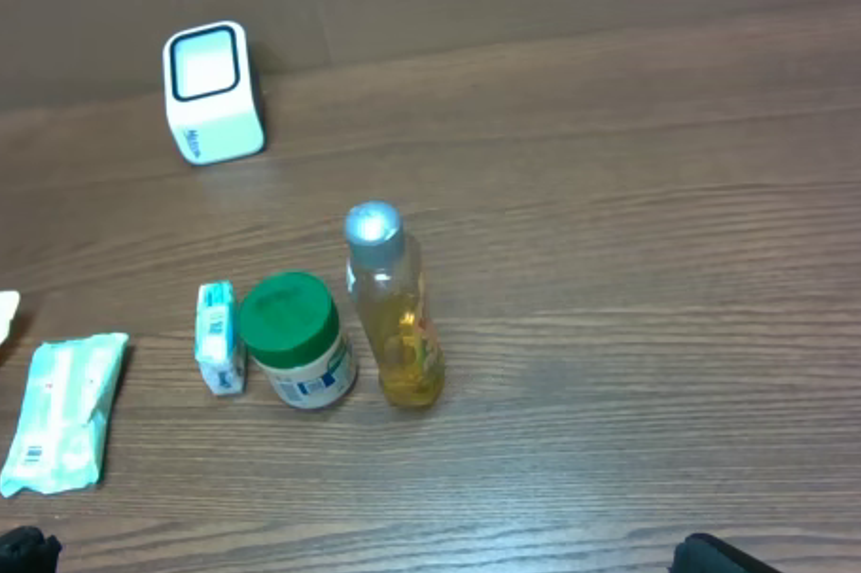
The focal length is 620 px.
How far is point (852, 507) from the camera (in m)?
0.35
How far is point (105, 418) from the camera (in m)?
0.48
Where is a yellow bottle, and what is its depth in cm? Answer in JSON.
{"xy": [386, 282], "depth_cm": 34.4}
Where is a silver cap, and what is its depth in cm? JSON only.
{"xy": [373, 229], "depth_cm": 32.3}
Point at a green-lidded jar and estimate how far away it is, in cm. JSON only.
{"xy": [290, 322], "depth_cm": 40.2}
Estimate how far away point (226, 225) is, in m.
0.59
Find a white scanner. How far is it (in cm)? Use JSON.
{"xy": [214, 116], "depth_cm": 60.7}
